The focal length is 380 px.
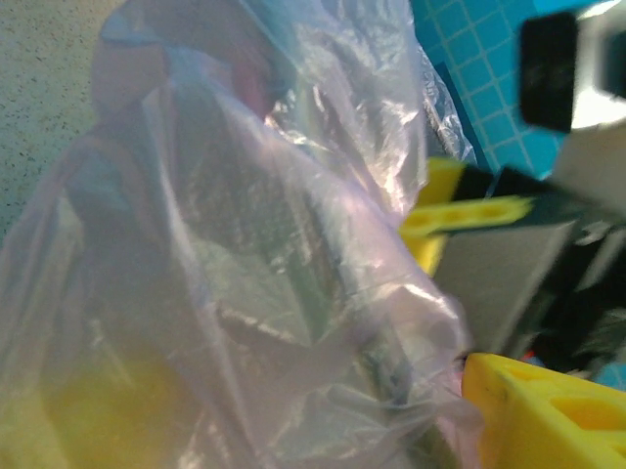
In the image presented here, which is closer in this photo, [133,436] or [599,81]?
[133,436]

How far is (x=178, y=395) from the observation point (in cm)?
6.9

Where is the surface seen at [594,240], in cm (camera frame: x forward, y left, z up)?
(11.4, -8.5, -0.2)

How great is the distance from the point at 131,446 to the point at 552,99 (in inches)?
6.61

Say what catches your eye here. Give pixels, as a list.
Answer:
- crinkly lavender bag (245,245)

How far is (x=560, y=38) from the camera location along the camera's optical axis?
13.3 cm

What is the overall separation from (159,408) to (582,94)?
0.155 metres

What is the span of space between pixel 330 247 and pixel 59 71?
1.323 ft

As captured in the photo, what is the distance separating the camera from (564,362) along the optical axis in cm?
13.1

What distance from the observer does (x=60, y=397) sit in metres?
0.069

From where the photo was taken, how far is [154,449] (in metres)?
0.066

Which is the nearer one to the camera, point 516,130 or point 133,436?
point 133,436

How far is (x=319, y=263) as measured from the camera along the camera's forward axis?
0.224 feet

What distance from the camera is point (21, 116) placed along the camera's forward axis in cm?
30.9

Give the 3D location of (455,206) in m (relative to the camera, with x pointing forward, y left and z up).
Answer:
(0.123, -0.046, 0.009)

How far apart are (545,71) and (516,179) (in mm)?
42

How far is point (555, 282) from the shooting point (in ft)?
0.406

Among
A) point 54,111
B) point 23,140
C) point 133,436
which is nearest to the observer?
point 133,436
